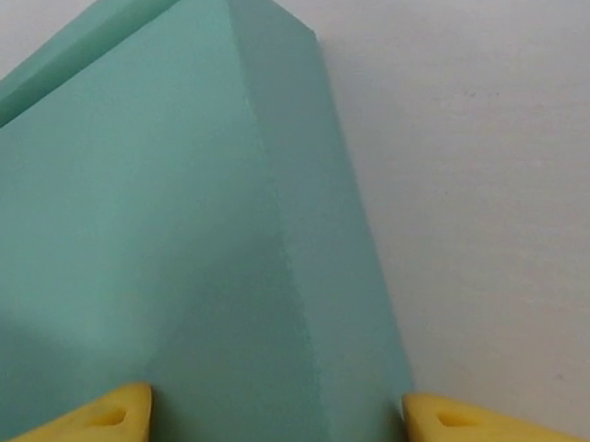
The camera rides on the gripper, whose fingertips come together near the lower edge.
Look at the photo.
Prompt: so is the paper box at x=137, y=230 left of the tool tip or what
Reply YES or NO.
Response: YES

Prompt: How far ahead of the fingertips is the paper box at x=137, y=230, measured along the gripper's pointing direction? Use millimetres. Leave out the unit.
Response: 12

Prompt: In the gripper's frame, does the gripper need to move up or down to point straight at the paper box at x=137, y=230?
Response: up

